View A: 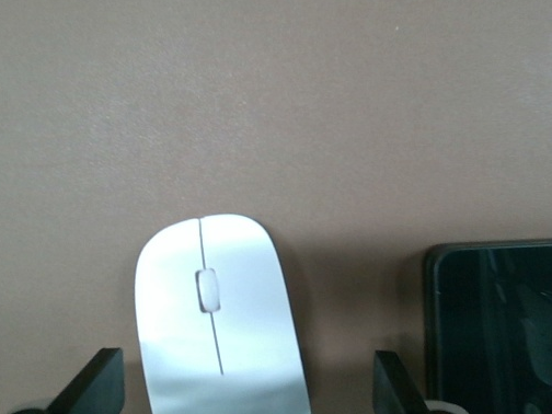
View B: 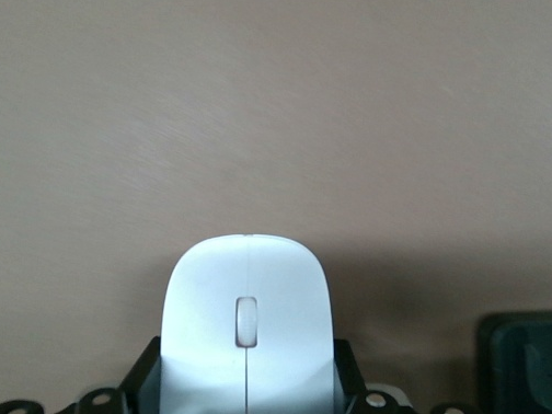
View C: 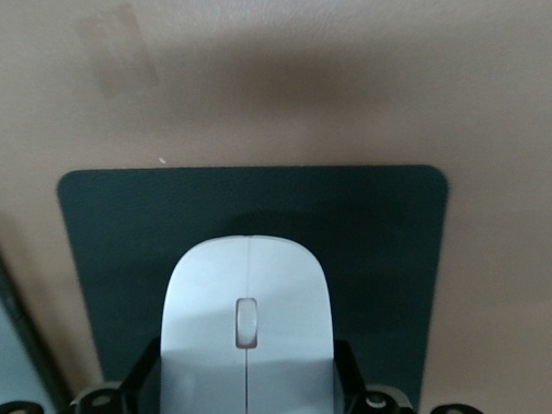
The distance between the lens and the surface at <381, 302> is 19.1 cm.
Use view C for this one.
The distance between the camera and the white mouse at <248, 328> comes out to 14.3 cm.
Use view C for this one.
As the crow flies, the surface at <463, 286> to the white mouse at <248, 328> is 10.2 cm.
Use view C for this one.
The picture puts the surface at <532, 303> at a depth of 18.9 cm.
